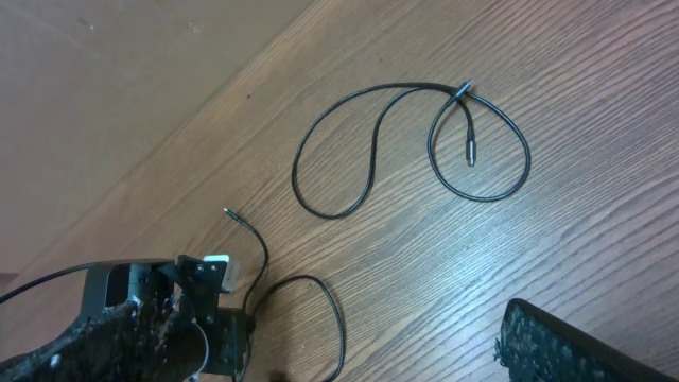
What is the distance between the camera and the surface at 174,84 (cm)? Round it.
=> Approximately 64 centimeters.
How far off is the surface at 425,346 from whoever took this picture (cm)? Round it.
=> Somewhere near 38 centimeters.
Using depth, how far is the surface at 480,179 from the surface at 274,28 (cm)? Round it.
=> approx 47 centimeters
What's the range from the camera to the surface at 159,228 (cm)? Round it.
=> 66 centimeters from the camera.
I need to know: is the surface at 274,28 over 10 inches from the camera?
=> Yes.
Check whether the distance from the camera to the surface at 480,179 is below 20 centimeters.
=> No.
